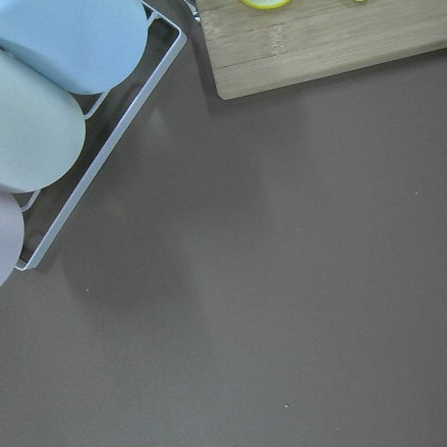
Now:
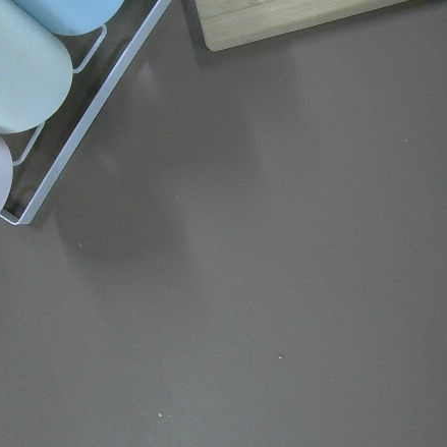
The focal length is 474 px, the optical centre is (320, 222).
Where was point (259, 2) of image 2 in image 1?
[272, 53]
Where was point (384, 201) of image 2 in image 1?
[393, 252]
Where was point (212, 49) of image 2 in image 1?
[223, 97]
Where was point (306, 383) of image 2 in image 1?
[312, 431]
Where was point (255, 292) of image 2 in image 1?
[262, 340]
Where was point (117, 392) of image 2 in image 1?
[123, 437]
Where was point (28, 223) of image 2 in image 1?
[34, 267]
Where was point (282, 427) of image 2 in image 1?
out of view
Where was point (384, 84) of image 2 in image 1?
[395, 136]
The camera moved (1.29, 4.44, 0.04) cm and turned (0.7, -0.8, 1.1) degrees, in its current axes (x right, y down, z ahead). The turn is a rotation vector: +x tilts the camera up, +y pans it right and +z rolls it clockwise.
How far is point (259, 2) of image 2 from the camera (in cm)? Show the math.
Same point in image 1: (272, 53)
Lens distortion: small
With the camera's turn undone = (272, 53) rotated by (-0.7, 0.8, -1.1) degrees = (276, 61)
Shift in y = 61 - 2 = 59 px
Pixels from centre = 61 - 222 = -161 px
Depth = (focal length * move down - pixels from centre * move ahead) / shift = (474 * 4.44 - (-161) * 0.04) / 59 = (2104.56 - (-6.44)) / 59 = 2111 / 59 = 35.8 cm
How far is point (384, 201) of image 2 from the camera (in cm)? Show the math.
Same point in image 1: (393, 252)
Lens distortion: small
With the camera's turn undone = (393, 252) rotated by (-0.7, 0.8, -1.1) degrees = (400, 256)
Shift in y = 256 - 201 = 55 px
Pixels from centre = 256 - 222 = 34 px
Depth = (focal length * move down - pixels from centre * move ahead) / shift = (474 * 4.44 - 34 * 0.04) / 55 = (2104.56 - 1.36) / 55 = 2103.2 / 55 = 38.2 cm
